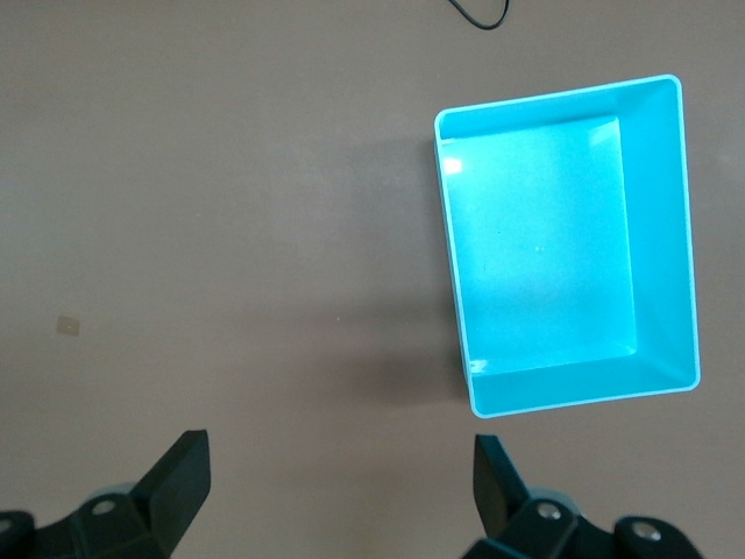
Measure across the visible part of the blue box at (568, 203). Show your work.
Actual size ≈ 32.3 cm
Opposite edges: (555, 94), (594, 401)
Size in the image = √((594 − 555)² + (401 − 94)²) = 309 px
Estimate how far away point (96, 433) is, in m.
0.60
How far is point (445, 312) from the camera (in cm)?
56.7
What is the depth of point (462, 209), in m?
0.55
